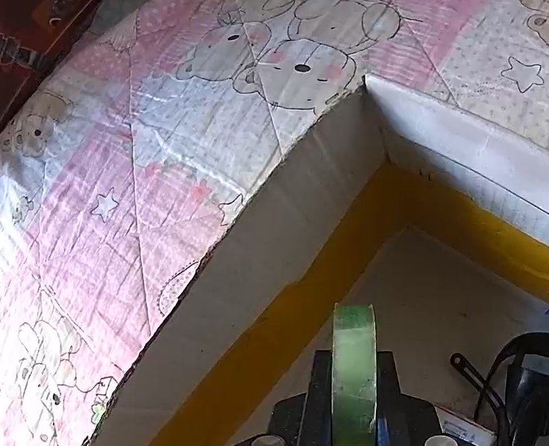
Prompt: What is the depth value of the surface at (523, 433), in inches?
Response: 5.6 inches

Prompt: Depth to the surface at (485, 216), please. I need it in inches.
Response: 5.6 inches

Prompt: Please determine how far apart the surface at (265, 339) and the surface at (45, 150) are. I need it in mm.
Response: 370 millimeters

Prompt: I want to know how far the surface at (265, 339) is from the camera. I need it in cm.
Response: 16.6 centimeters

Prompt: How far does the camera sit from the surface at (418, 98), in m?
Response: 0.114 meters

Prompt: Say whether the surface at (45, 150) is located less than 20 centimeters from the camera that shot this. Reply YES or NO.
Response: NO

